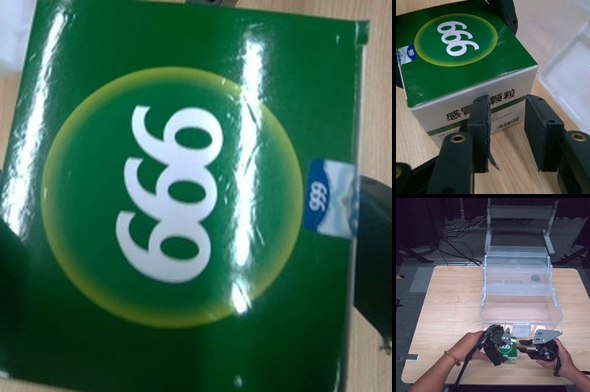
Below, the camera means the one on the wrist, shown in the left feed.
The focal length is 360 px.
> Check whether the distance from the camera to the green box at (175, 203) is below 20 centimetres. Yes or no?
yes
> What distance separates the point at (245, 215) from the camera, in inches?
roughly 2.8 inches
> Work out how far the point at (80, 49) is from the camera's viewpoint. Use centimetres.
roughly 7.0 centimetres
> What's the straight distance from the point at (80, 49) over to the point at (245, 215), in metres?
roughly 0.047 metres
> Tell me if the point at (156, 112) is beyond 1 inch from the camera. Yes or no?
yes
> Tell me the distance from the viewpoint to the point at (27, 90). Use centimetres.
roughly 6.9 centimetres
